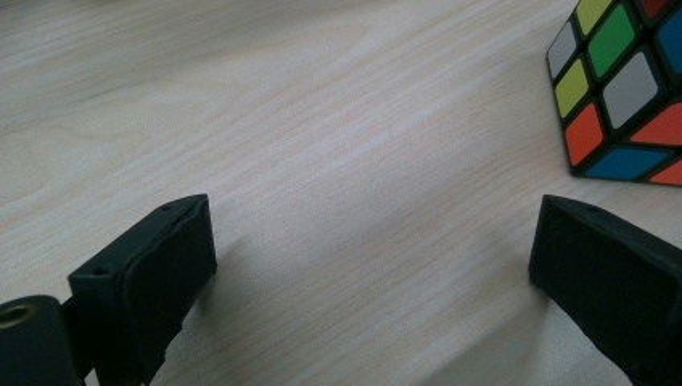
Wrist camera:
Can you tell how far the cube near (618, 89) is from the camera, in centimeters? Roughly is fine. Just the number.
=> 9
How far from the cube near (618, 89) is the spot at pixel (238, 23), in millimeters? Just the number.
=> 135
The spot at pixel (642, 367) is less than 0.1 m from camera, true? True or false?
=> True
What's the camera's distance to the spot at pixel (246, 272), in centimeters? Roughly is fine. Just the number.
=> 10
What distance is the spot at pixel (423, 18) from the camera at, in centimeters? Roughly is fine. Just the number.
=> 15
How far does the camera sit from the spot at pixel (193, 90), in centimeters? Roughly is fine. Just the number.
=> 13
